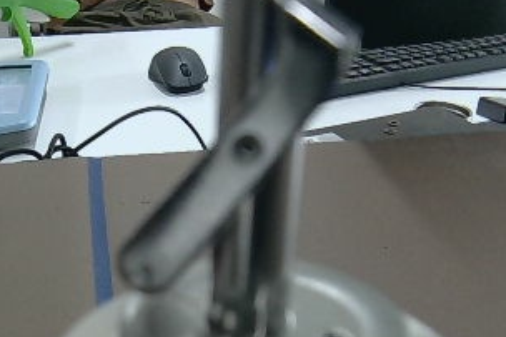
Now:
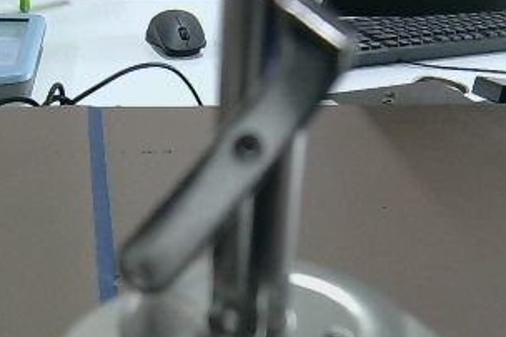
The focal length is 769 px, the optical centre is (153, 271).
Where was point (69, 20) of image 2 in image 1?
[71, 63]
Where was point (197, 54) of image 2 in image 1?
[199, 89]
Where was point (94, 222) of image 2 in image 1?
[94, 279]
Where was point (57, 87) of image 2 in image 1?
[58, 137]
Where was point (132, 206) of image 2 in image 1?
hidden
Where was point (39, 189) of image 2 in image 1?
[39, 247]
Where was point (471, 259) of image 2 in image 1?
[475, 298]
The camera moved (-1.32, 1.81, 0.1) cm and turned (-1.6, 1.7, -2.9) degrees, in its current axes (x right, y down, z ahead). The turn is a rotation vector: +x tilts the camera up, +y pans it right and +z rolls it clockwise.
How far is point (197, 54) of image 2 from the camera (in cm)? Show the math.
Same point in image 1: (199, 89)
Lens distortion: small
Without the rotation = (199, 89) rotated by (1.6, -1.7, 2.9) degrees = (186, 68)
Parallax in y = 68 - 54 = 14 px
Pixels from centre = 68 - 271 = -203 px
Depth = (focal length * move down - pixels from centre * move ahead) / parallax = (769 * 1.81 - (-203) * 0.1) / 14 = (1391.89 - (-20.3)) / 14 = 1412.19 / 14 = 100.9 cm
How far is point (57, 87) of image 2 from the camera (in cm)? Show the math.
Same point in image 1: (58, 137)
Lens distortion: small
Without the rotation = (58, 137) rotated by (1.6, -1.7, 2.9) degrees = (42, 109)
Parallax in y = 109 - 87 = 22 px
Pixels from centre = 109 - 271 = -162 px
Depth = (focal length * move down - pixels from centre * move ahead) / parallax = (769 * 1.81 - (-162) * 0.1) / 22 = (1391.89 - (-16.2)) / 22 = 1408.09 / 22 = 64.0 cm
